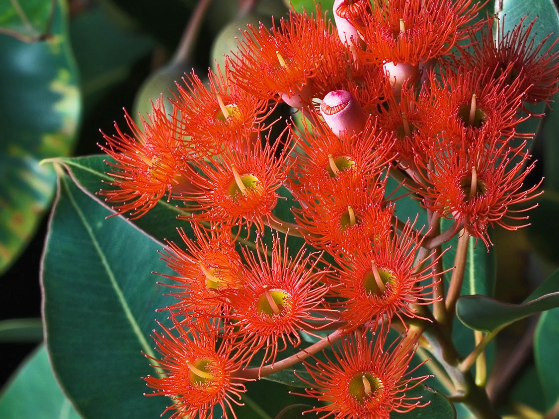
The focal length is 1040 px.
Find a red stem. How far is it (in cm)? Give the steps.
Position in the image: (290, 359)
Edge pixels: (236, 376), (345, 333)
Size in the image = √((345 − 236)² + (376 − 333)²) = 117 px
Real size ≈ 3.1 cm
Depth = focal length × real size / size in the image = 1040 × 3.1 / 117 = 27.6 cm
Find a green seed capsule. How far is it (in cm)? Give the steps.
Position in the image: (159, 88)
Edge pixels: (132, 116), (185, 62)
Size in the image = √((185 − 132)² + (116 − 62)²) = 76 px
Real size ≈ 3.1 cm
Depth = focal length × real size / size in the image = 1040 × 3.1 / 76 = 42.4 cm
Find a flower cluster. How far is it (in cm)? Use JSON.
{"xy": [332, 190], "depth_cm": 27.2}
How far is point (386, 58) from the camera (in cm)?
28.7
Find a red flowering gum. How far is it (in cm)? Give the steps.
Position in the image: (360, 387)
Edge pixels: (304, 413), (408, 368)
Size in the image = √((408 − 304)² + (413 − 368)²) = 113 px
Real size ≈ 3.0 cm
Depth = focal length × real size / size in the image = 1040 × 3.0 / 113 = 27.6 cm
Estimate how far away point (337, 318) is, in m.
0.277
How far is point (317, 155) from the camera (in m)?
0.281
